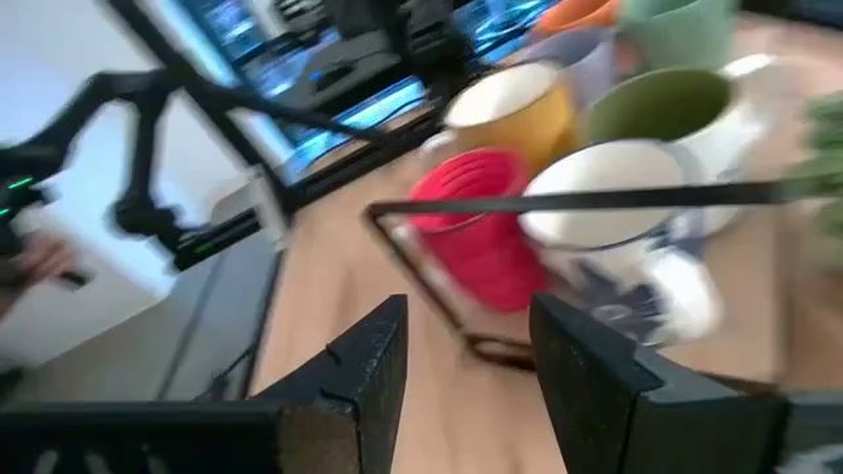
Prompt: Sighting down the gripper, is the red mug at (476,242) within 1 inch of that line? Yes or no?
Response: no

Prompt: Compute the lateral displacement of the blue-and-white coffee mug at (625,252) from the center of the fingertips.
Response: Looks like 2.9 inches right.

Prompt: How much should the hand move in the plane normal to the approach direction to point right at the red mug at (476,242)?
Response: It's 0.7 inches right and 1.4 inches down.

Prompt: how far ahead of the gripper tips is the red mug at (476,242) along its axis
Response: About 5.5 inches.

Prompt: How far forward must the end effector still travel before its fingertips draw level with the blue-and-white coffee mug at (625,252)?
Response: 3.0 inches in the pointing direction.

